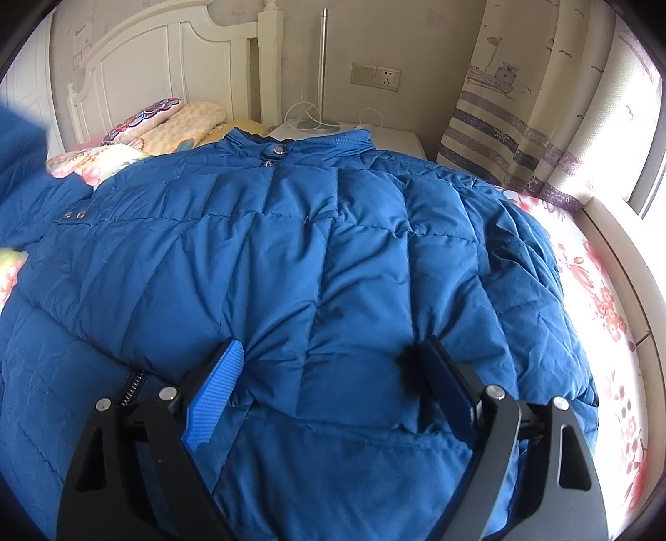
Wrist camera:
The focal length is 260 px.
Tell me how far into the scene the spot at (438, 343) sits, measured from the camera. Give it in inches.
3.8 inches
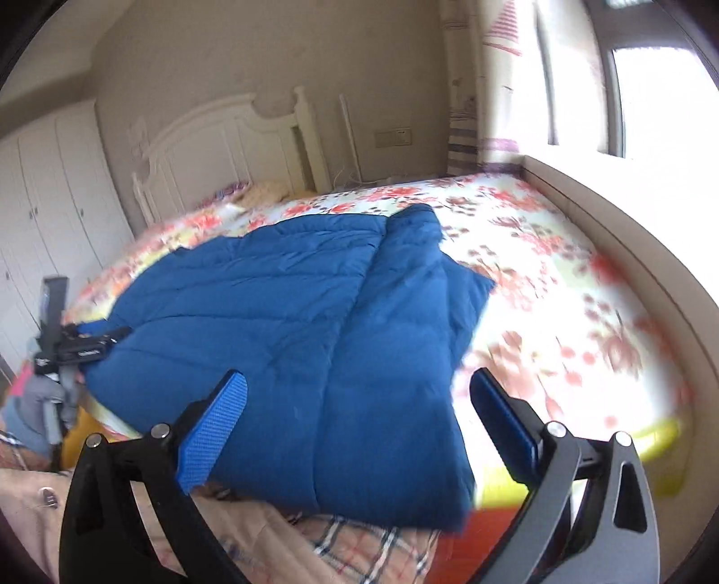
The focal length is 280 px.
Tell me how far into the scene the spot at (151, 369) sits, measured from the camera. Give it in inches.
6.4 inches
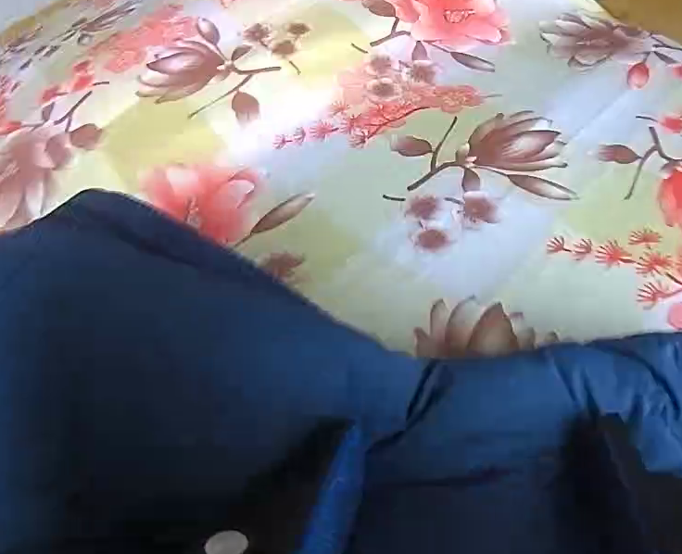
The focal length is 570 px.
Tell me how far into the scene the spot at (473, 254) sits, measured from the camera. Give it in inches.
9.5 inches
